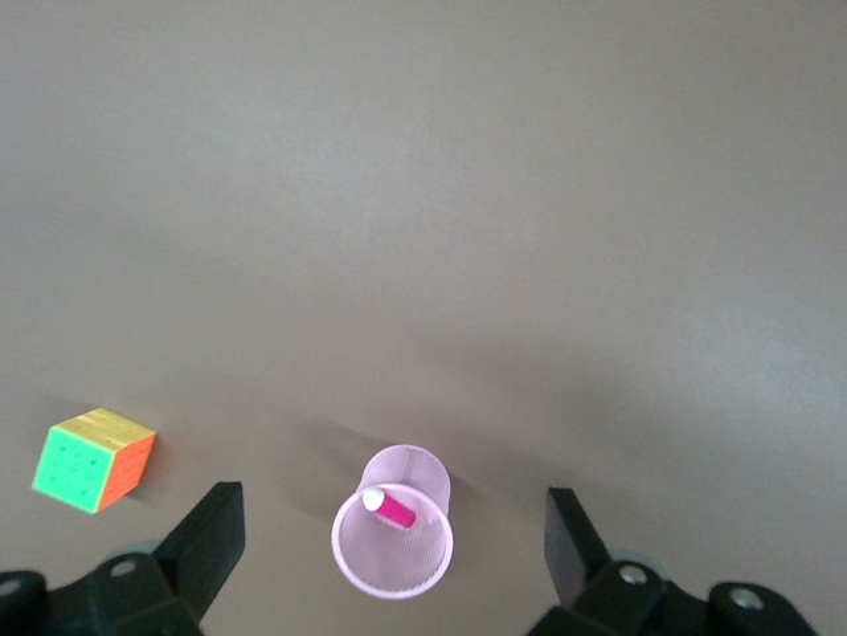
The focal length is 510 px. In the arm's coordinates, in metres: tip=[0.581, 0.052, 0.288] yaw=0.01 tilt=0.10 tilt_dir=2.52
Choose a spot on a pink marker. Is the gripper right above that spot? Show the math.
Pink marker: at (377, 500)
Going straight down, the gripper lands at: (444, 384)
Gap right in the picture ≈ -0.042 m
Gap up in the picture ≈ -0.066 m
Picture right, in the arm's axes = (cos(yaw), sin(yaw)) = (cos(0.01), sin(0.01)) = (1.000, 0.010)
Picture up, in the arm's axes = (-sin(yaw), cos(yaw)) = (-0.010, 1.000)
Move = gap right × picture right + gap up × picture up = -0.042 × (1.000, 0.010) + (-0.066) × (-0.010, 1.000) = (-0.041, -0.066) m
Target = tip + move = (0.581, 0.052) + (-0.041, -0.066) = (0.540, -0.014) m
Length of the move = √((-0.041)² + (-0.066)²) = 0.078 m
Lined up (within 0.02 m)? 0.078 ≥ 0.02, so no
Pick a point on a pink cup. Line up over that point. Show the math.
Pink cup: at (392, 533)
Going straight down, the gripper lands at: (444, 384)
Gap right in the picture ≈ -0.048 m
Gap up in the picture ≈ -0.131 m
Picture right, in the arm's axes = (cos(yaw), sin(yaw)) = (cos(0.01), sin(0.01)) = (1.000, 0.010)
Picture up, in the arm's axes = (-sin(yaw), cos(yaw)) = (-0.010, 1.000)
Move = gap right × picture right + gap up × picture up = -0.048 × (1.000, 0.010) + (-0.131) × (-0.010, 1.000) = (-0.047, -0.131) m
Target = tip + move = (0.581, 0.052) + (-0.047, -0.131) = (0.534, -0.079) m
Length of the move = √((-0.047)² + (-0.131)²) = 0.139 m
Lined up to begin with (within 0.02 m)? 0.139 ≥ 0.02, so no
